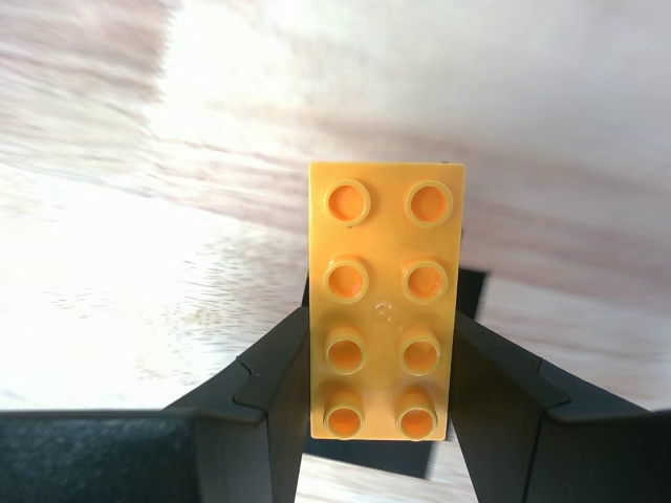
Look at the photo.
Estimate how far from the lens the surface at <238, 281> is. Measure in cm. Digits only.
16.6
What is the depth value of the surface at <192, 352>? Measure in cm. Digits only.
16.8
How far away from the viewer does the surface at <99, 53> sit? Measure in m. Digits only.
0.160
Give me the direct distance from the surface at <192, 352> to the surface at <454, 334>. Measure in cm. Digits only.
11.8
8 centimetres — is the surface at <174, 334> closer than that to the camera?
no
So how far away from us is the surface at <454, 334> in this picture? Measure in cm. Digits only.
9.1
